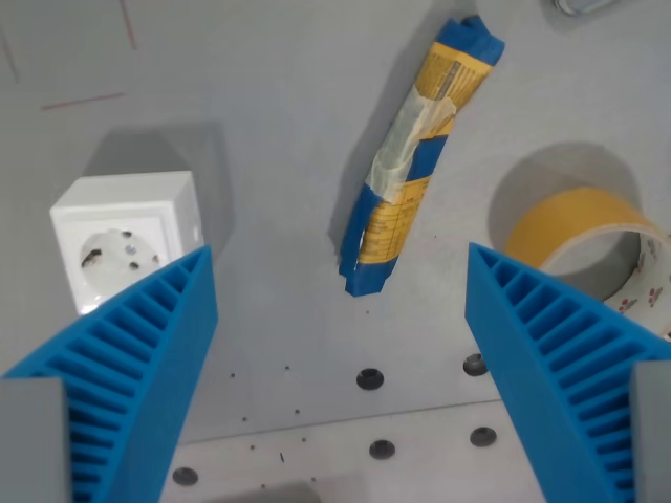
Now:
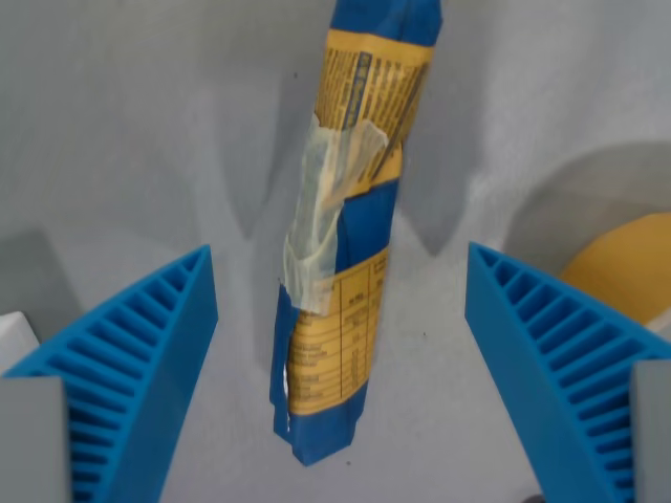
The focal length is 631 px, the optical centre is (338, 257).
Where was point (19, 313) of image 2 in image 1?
[190, 173]
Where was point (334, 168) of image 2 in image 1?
[424, 120]
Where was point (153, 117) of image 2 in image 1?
[312, 67]
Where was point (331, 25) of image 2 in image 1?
[437, 41]
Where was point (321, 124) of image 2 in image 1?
[420, 94]
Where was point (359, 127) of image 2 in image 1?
[443, 100]
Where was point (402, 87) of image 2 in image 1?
[472, 84]
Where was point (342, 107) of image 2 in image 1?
[437, 87]
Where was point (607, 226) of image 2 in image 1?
[557, 190]
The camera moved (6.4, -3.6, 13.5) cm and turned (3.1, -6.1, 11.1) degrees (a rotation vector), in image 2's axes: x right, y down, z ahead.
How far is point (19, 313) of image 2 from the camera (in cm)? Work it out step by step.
Match in image 1: (190, 173)
Lens distortion: small
With the camera's turn undone = (190, 173) rotated by (-3.1, 6.1, -11.1) degrees = (250, 232)
Shift in x = 250 - 19 = 231 px
Pixels from centre = 250 - 338 = -88 px
Depth = (focal length * move right - pixels from centre * move ahead) / shift = (631 * 6.4 - (-88) * 13.5) / 231 = (4038.4 - (-1188)) / 231 = 5226.4 / 231 = 22.6 cm
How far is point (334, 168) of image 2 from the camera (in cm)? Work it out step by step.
Match in image 1: (424, 120)
Lens distortion: small
With the camera's turn undone = (424, 120) rotated by (-3.1, 6.1, -11.1) degrees = (467, 133)
Shift in x = 467 - 334 = 133 px
Pixels from centre = 467 - 338 = 129 px
Depth = (focal length * move right - pixels from centre * move ahead) / shift = (631 * 6.4 - 129 * 13.5) / 133 = (4038.4 - 1741.5) / 133 = 2296.9 / 133 = 17.3 cm
